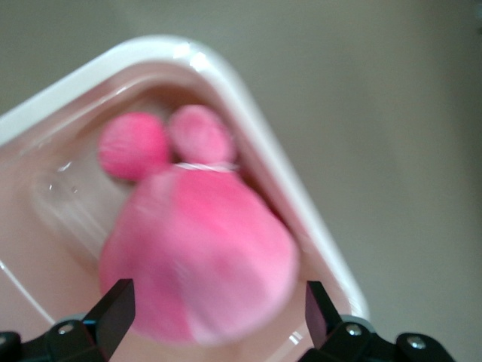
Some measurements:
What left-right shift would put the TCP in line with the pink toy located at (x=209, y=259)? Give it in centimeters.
left: 1.1 cm
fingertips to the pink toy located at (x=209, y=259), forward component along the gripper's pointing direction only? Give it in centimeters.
3.2 cm
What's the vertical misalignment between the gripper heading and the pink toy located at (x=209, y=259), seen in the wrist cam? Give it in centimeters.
up: 0.4 cm
